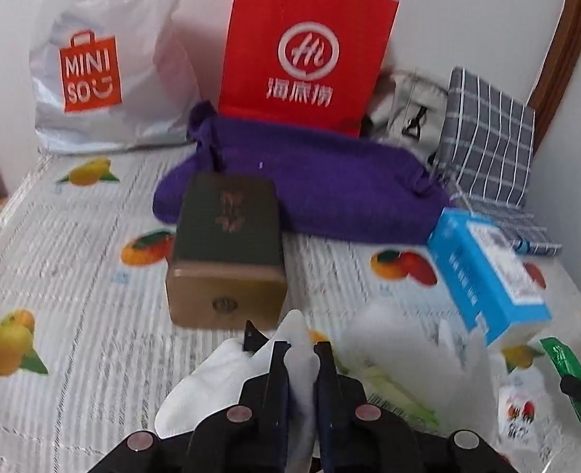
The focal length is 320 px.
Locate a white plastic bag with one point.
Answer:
(108,54)

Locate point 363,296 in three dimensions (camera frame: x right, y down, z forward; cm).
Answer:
(6.8, 5.5, 28.8)

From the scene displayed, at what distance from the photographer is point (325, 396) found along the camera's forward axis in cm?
8.1

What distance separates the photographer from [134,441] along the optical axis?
58 mm

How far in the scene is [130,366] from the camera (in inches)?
7.52

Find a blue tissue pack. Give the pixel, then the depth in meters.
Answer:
[488,266], 0.271 meters

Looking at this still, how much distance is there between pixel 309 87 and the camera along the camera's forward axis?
432 millimetres

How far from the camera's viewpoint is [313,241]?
1.078ft

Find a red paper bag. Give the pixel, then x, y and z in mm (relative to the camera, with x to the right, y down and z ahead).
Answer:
(305, 43), at (19, -269, 386)

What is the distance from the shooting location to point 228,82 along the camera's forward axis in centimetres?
41.6

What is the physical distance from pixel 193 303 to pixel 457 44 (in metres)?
0.671

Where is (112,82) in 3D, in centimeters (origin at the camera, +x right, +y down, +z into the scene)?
(-20.7, -18.5, 30.1)

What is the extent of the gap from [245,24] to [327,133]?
0.208 meters

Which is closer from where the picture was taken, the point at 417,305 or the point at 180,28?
the point at 417,305

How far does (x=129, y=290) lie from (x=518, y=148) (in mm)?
666

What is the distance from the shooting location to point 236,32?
1.203 feet

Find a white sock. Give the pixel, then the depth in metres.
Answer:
(298, 376), 0.097 metres

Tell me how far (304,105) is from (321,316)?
32.4cm

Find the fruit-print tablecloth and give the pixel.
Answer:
(46,273)

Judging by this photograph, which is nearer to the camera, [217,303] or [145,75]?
[217,303]

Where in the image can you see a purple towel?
[305,188]

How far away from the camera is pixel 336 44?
391mm
